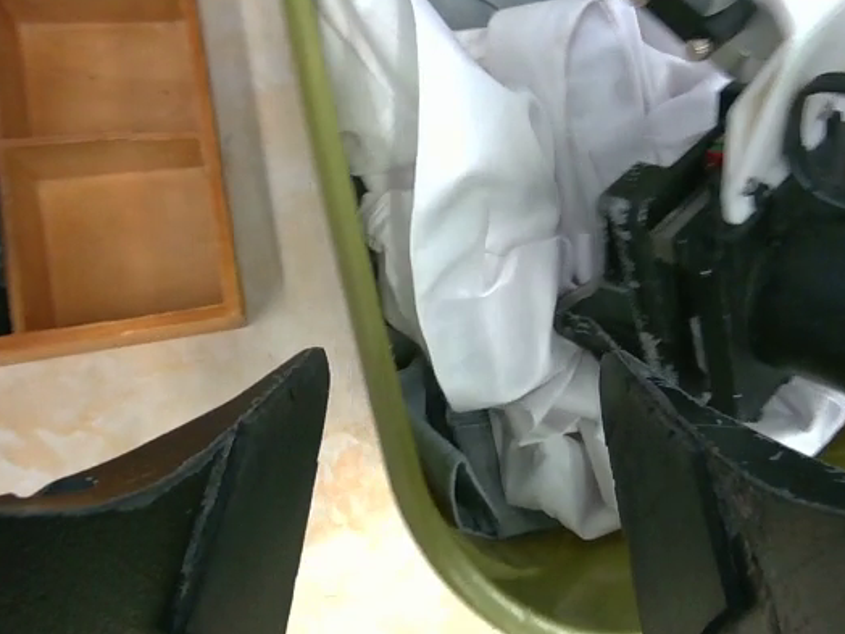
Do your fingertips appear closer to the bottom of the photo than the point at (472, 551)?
no

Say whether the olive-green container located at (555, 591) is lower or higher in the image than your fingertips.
lower

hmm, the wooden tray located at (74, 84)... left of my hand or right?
left

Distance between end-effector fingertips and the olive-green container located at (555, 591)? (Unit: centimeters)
10.3

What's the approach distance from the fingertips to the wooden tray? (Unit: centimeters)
20.2

